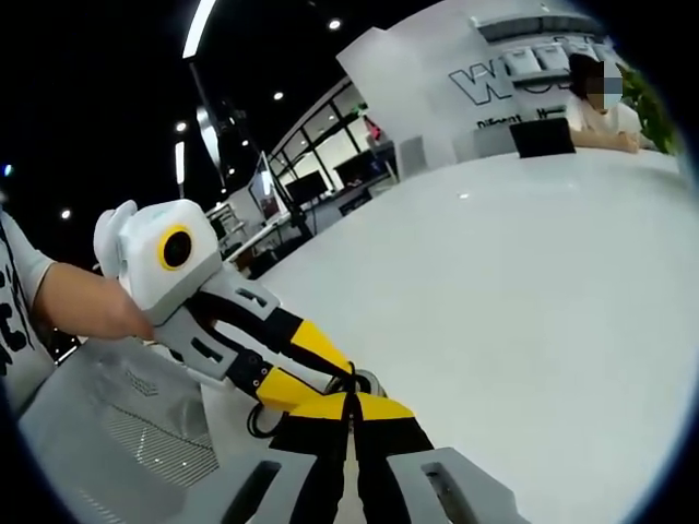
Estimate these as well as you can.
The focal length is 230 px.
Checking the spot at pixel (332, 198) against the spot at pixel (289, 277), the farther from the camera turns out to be the spot at pixel (332, 198).
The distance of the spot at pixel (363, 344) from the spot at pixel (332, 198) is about 2265 millimeters.
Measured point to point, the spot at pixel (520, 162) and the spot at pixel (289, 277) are 754 millimeters apart.
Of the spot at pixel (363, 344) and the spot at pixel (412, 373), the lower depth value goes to the spot at pixel (412, 373).
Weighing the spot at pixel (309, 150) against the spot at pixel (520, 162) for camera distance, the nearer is the spot at pixel (520, 162).
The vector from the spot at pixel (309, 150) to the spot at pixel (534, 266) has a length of 4413 millimeters.
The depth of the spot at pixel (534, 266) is 167 millimeters.
